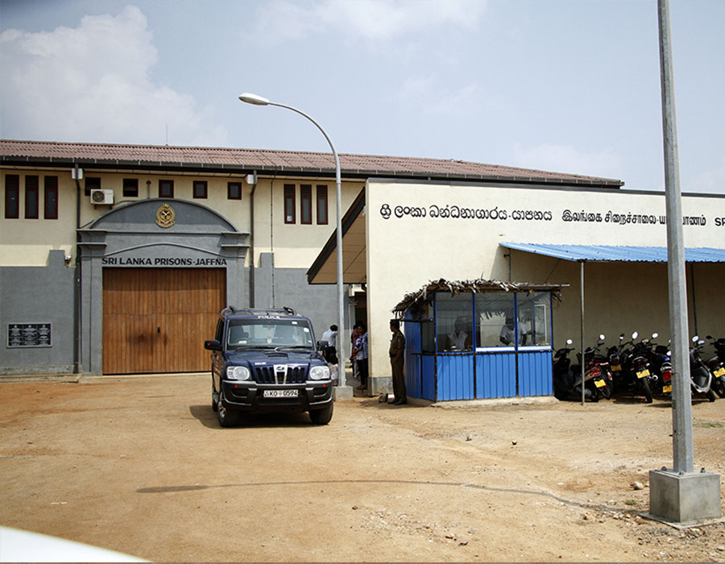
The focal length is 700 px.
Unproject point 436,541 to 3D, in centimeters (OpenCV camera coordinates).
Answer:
(57, 199, 539)

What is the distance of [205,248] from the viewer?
24328 mm

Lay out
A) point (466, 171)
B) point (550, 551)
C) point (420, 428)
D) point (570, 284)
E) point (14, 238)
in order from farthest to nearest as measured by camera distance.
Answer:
point (466, 171) > point (14, 238) > point (570, 284) > point (420, 428) > point (550, 551)

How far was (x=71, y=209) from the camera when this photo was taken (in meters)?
23.7

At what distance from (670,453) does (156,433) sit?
7.43m

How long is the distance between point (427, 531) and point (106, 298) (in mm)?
20375

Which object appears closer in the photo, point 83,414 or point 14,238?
point 83,414

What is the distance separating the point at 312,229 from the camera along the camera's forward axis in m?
25.5

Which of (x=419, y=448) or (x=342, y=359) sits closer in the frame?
(x=419, y=448)

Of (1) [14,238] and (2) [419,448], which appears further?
(1) [14,238]

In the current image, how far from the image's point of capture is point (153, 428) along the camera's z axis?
1162 cm

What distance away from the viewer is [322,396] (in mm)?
11438

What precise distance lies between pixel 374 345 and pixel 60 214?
13520 mm

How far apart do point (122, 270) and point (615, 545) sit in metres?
21.4

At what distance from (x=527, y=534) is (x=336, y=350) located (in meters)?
11.1

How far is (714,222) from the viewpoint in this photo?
19875mm

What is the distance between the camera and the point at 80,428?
11.7m

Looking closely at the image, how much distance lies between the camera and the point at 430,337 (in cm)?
1408

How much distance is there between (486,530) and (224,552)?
6.83 feet

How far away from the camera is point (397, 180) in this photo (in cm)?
1609

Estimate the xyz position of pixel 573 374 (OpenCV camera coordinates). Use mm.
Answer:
(4628, 2026, 15445)

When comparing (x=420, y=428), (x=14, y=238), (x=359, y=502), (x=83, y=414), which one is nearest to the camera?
(x=359, y=502)

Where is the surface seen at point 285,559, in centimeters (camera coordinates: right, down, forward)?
(-54, 196, 497)
